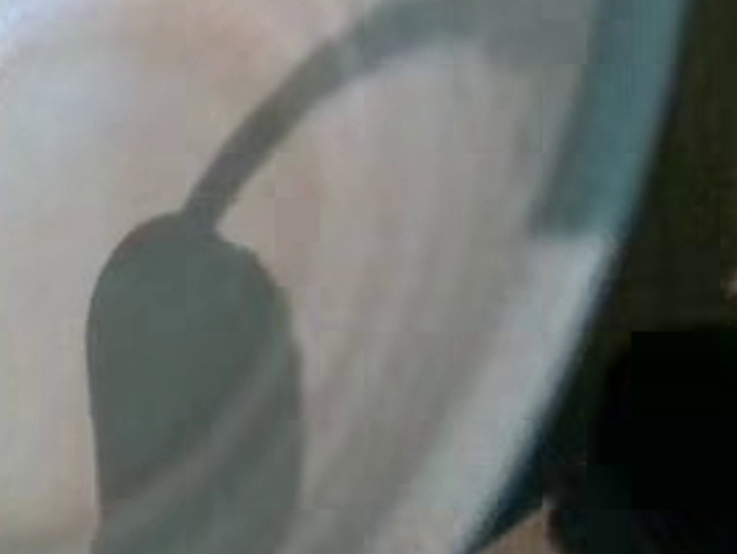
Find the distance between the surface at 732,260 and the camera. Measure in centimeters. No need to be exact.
11 cm.
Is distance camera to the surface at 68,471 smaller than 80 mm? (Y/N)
N.
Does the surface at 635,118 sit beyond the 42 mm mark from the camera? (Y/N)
Y.
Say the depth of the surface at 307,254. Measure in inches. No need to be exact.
5 in.
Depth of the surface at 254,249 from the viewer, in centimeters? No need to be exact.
12 cm.
